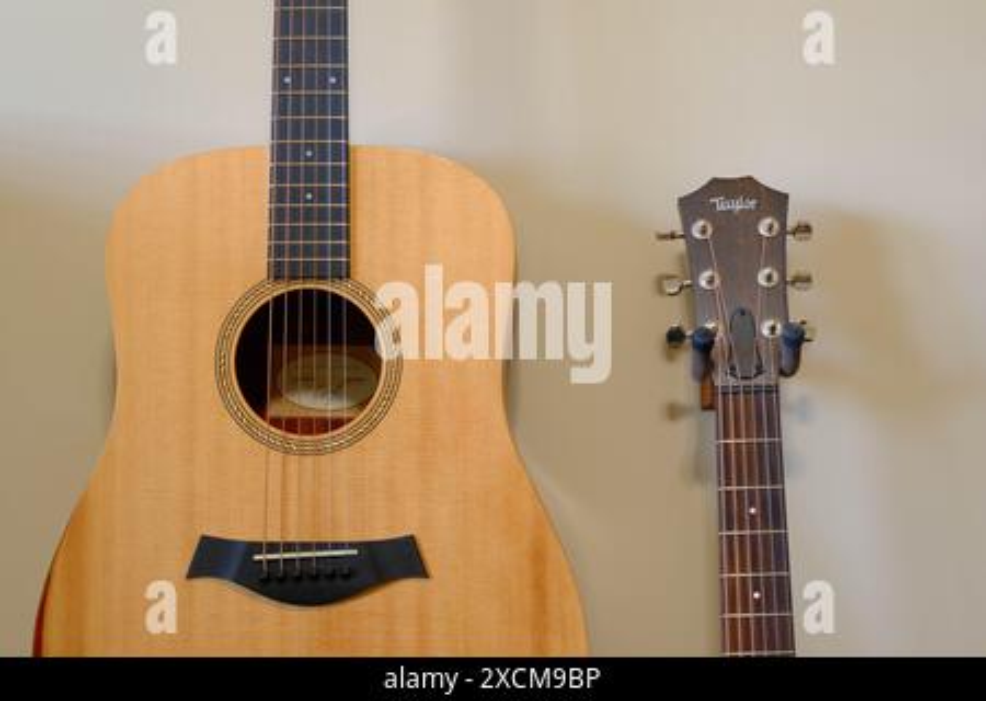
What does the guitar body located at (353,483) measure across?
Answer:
364 millimeters
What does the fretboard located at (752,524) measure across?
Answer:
46 millimeters
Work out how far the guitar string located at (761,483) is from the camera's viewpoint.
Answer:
1193 millimeters
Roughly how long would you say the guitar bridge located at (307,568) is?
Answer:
158 millimeters
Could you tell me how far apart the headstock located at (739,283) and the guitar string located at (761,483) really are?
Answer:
146 millimeters
